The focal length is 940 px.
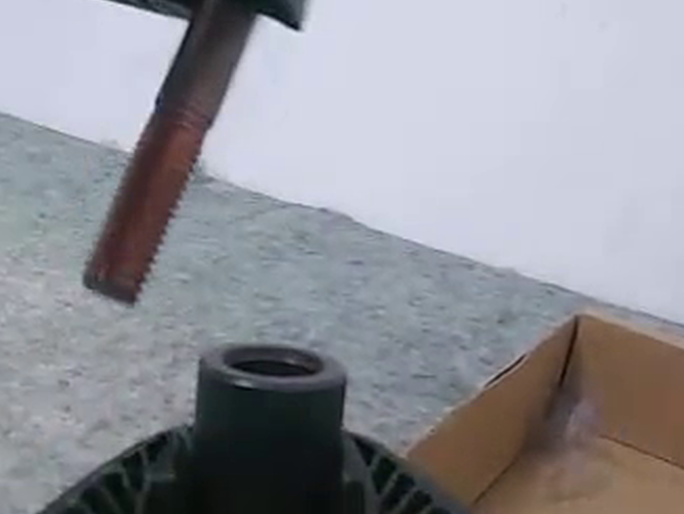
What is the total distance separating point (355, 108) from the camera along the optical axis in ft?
1.66

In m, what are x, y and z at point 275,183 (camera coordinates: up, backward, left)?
(0.042, -0.544, 0.038)

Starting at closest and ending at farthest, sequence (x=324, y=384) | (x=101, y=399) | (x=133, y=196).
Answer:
(x=324, y=384), (x=133, y=196), (x=101, y=399)

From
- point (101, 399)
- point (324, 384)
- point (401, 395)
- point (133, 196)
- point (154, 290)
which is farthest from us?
point (154, 290)

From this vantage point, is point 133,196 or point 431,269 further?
point 431,269

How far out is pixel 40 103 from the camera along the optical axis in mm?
625

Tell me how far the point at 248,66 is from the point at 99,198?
11.3 centimetres

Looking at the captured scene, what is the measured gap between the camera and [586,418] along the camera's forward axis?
0.31m

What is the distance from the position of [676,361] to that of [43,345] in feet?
0.71

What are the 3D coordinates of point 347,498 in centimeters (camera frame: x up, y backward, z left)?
(-2.9, -11.5, -0.1)

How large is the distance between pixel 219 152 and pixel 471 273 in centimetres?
17.9

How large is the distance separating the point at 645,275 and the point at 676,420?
0.521 ft

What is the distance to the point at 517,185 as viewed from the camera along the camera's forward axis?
472 millimetres

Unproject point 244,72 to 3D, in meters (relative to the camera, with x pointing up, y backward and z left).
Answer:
(0.105, -0.537, 0.056)

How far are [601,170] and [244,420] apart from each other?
0.37m

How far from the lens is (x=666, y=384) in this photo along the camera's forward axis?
11.82 inches

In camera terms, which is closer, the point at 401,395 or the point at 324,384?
the point at 324,384

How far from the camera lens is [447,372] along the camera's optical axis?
14.37 inches

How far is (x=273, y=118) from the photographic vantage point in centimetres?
53.4

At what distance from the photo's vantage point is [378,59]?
0.49 metres

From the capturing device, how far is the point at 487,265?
18.92 inches

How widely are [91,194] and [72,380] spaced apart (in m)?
0.21
